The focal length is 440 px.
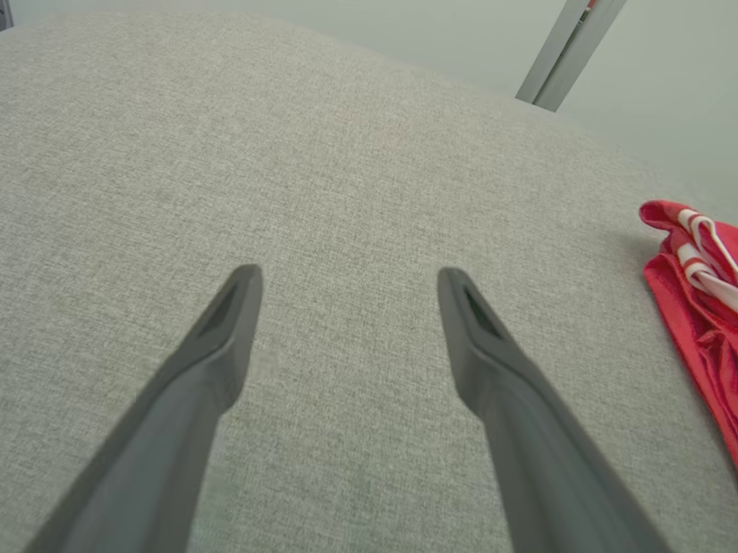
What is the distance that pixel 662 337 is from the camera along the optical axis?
0.787ft

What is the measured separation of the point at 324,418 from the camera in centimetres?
16.7

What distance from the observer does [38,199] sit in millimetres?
185

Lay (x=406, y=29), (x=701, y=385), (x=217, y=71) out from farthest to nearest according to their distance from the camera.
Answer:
1. (x=406, y=29)
2. (x=217, y=71)
3. (x=701, y=385)

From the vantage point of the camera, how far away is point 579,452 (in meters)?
0.064

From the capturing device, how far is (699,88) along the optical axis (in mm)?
700

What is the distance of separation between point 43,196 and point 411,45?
667mm

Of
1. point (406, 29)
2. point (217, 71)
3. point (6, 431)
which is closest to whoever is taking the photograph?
point (6, 431)

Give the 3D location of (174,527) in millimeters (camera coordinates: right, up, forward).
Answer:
(-29, -38, 64)

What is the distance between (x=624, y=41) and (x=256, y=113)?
662 millimetres

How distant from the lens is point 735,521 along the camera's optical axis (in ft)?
0.627

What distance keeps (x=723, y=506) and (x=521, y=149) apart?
249mm

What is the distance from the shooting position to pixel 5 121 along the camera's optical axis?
21.2 centimetres

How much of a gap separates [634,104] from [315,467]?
0.816 m

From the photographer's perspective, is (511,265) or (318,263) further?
(511,265)

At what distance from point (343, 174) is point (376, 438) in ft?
0.490

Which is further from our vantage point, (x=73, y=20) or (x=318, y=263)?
(x=73, y=20)

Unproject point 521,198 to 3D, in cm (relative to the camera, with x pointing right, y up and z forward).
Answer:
(9.9, 5.1, 28.9)

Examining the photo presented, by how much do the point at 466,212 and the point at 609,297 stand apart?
0.091 m

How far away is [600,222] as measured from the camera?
297 millimetres

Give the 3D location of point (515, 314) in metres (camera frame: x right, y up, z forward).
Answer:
(0.072, -0.018, 0.222)

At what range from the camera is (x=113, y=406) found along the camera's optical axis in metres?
0.148

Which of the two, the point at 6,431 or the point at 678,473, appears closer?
the point at 6,431
